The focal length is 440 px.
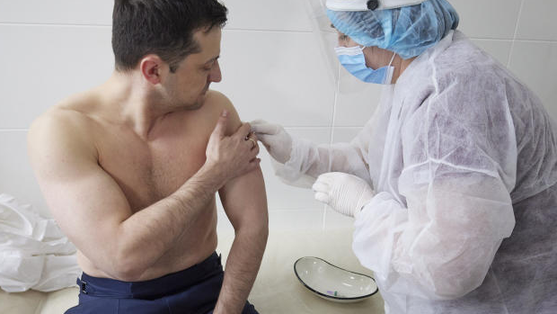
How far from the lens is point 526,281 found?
39.6 inches

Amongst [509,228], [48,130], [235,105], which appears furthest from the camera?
[235,105]

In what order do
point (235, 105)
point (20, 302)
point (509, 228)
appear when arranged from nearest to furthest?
point (509, 228) < point (20, 302) < point (235, 105)

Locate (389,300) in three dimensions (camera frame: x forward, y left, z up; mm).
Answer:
(1184, -300, -391)

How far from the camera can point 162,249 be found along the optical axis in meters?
1.02

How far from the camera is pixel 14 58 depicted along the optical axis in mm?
1561

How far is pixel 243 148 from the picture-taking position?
1.22 metres

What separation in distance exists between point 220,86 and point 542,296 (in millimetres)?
1261

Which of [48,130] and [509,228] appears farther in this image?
[48,130]

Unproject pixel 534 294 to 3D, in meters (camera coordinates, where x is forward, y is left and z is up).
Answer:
(1.02, -0.59, -0.32)

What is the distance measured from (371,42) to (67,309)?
1.15 m

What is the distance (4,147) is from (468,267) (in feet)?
5.46

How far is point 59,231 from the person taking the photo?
163cm

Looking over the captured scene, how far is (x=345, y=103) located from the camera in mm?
1873

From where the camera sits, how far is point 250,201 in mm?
1262

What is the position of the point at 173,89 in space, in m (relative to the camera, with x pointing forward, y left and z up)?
(1.13, 0.27, 0.17)

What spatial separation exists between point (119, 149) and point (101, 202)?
0.19m

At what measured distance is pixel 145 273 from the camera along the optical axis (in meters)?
1.19

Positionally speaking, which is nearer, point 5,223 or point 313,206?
point 5,223

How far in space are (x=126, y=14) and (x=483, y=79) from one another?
0.81 m

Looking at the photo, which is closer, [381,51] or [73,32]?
[381,51]

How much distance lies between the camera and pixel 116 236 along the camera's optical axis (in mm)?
990

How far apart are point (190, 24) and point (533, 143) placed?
31.7 inches
